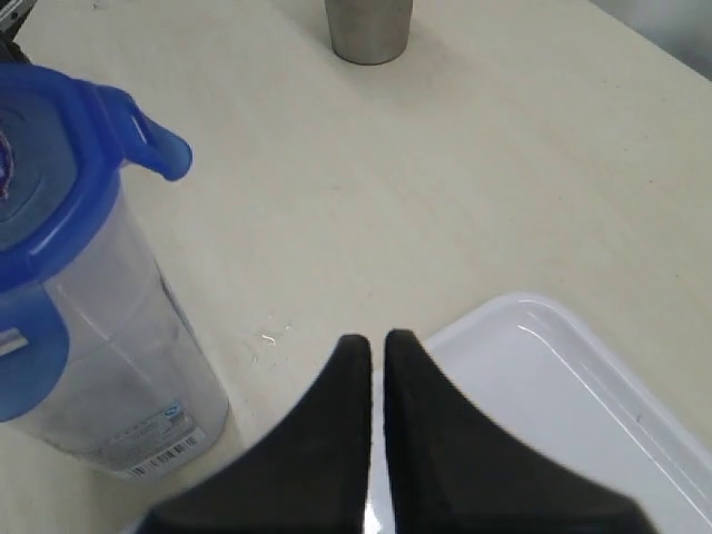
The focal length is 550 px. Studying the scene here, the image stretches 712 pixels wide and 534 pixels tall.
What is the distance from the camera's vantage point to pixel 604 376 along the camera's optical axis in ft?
0.973

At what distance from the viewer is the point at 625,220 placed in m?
0.363

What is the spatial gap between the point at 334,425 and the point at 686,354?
0.981ft

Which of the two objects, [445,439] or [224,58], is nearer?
[445,439]

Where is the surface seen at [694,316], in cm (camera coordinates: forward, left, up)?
(32.2, -19.8, -4.2)

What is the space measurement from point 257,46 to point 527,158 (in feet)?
0.803

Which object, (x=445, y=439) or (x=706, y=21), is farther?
(x=706, y=21)

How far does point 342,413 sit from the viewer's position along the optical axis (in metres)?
0.081

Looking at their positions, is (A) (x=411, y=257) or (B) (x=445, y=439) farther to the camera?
(A) (x=411, y=257)

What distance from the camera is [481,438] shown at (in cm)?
7.3

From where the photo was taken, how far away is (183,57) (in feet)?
1.501

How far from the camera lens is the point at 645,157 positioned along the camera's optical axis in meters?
0.399

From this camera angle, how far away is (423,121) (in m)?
0.416

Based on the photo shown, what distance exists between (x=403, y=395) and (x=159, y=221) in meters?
0.300

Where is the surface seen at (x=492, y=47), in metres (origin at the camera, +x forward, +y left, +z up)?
(0.476, -0.119, 0.170)

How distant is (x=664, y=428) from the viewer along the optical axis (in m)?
0.282
